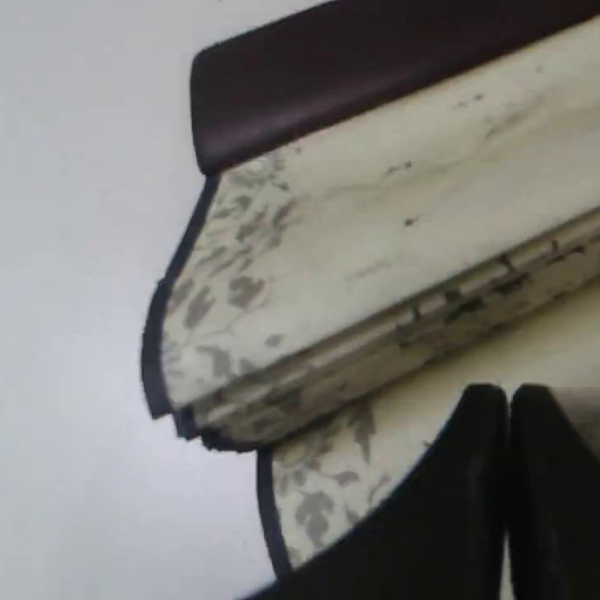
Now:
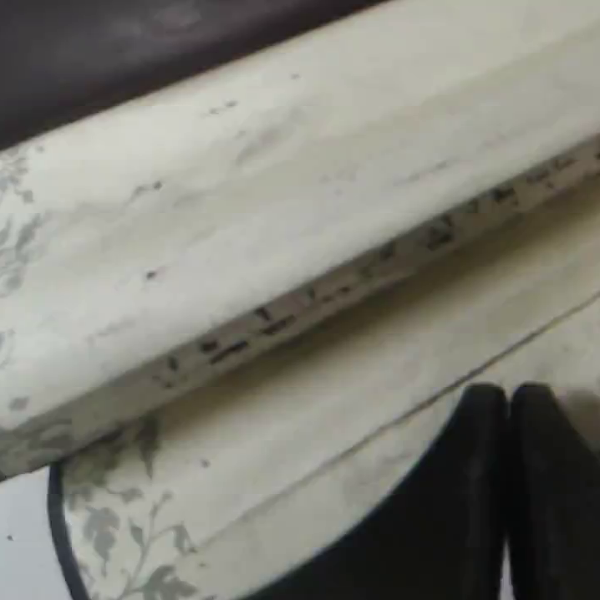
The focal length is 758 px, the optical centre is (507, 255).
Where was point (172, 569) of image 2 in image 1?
out of view
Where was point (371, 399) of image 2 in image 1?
out of view
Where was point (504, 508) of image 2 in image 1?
on the gripper
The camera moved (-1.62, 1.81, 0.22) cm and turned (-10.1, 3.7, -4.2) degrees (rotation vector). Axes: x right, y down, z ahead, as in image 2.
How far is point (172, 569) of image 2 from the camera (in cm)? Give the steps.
Same point in image 1: out of view, so can't triangulate
Depth ≈ 12.5 cm
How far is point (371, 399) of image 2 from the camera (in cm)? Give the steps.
Same point in image 1: out of view, so can't triangulate
Depth ≈ 13.0 cm
